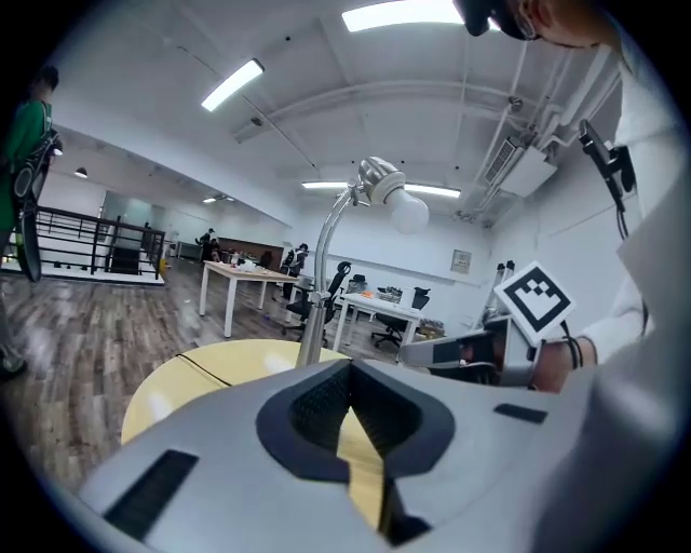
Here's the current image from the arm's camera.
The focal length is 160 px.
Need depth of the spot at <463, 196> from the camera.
~2.957 meters.
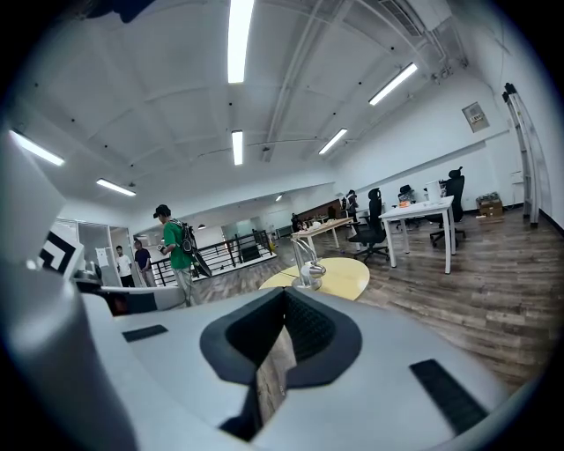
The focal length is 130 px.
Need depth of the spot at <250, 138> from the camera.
~3.473 meters.
